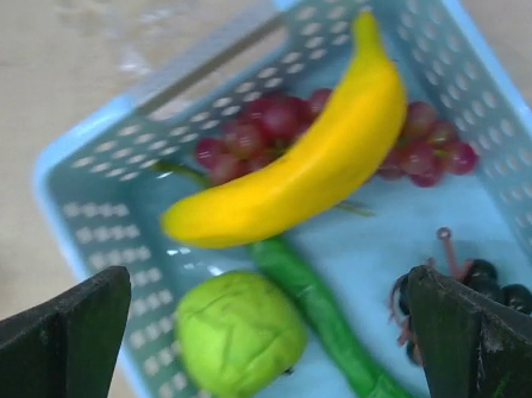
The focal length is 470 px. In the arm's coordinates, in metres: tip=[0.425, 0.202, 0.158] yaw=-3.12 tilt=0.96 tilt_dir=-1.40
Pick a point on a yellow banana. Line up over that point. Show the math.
Yellow banana: at (348, 143)
Where the gripper would land: (317, 264)
Gap right in the image ~ 0.023 m
Gap up in the image ~ 0.056 m
Image right, in the arm's axes = (cos(yaw), sin(yaw)) = (cos(-3.12), sin(-3.12)) = (-1.000, -0.022)
Image up, in the arm's axes = (-sin(yaw), cos(yaw)) = (0.022, -1.000)
Move = gap right * image right + gap up * image up = 0.023 * (-1.000, -0.022) + 0.056 * (0.022, -1.000) = (-0.022, -0.057) m
Goal = tip + move = (0.425, 0.202) + (-0.022, -0.057) = (0.403, 0.145) m
Distance to move = sqrt((-0.022)**2 + (-0.057)**2) = 0.061 m
Lined up before moving (within 0.02 m)? 0.061 >= 0.02, so no
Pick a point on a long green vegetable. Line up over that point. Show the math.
Long green vegetable: at (276, 259)
Where the gripper would land: (317, 264)
Gap right in the image ~ -0.022 m
Gap up in the image ~ 0.002 m
Image right, in the arm's axes = (cos(yaw), sin(yaw)) = (cos(-3.12), sin(-3.12)) = (-1.000, -0.022)
Image up, in the arm's axes = (-sin(yaw), cos(yaw)) = (0.022, -1.000)
Move = gap right * image right + gap up * image up = -0.022 * (-1.000, -0.022) + 0.002 * (0.022, -1.000) = (0.022, -0.002) m
Goal = tip + move = (0.425, 0.202) + (0.022, -0.002) = (0.447, 0.200) m
Distance to move = sqrt(0.022**2 + (-0.002)**2) = 0.022 m
Lined up before moving (within 0.02 m)? 0.022 >= 0.02, so no
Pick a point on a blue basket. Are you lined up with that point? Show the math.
Blue basket: at (519, 214)
Where the gripper would land: (317, 264)
Gap right in the image ~ 0.108 m
Gap up in the image ~ 0.026 m
Image right, in the arm's axes = (cos(yaw), sin(yaw)) = (cos(-3.12), sin(-3.12)) = (-1.000, -0.022)
Image up, in the arm's axes = (-sin(yaw), cos(yaw)) = (0.022, -1.000)
Move = gap right * image right + gap up * image up = 0.108 * (-1.000, -0.022) + 0.026 * (0.022, -1.000) = (-0.107, -0.028) m
Goal = tip + move = (0.425, 0.202) + (-0.107, -0.028) = (0.318, 0.174) m
Distance to move = sqrt((-0.107)**2 + (-0.028)**2) = 0.111 m
Lined up (within 0.02 m)? 0.111 >= 0.02, so no
